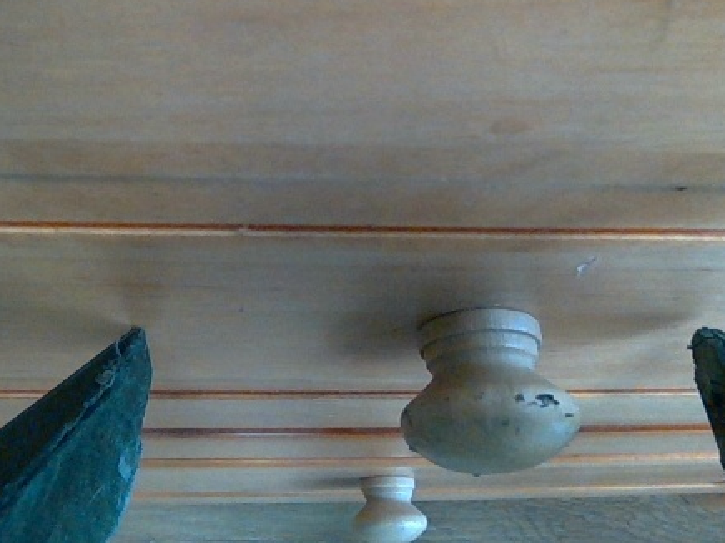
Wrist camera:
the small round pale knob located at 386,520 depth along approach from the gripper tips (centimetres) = 5.8
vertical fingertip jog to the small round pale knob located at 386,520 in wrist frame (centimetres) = down 13.2
